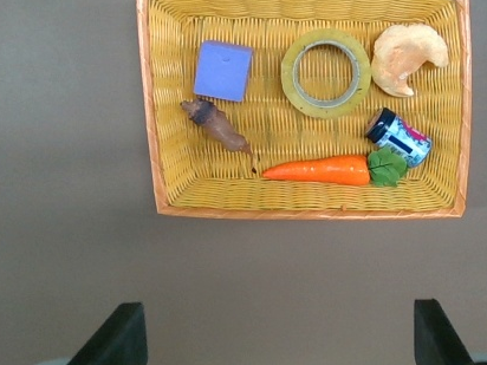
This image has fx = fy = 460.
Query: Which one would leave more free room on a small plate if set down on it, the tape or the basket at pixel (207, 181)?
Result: the tape
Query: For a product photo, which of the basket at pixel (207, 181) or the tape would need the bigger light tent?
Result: the basket
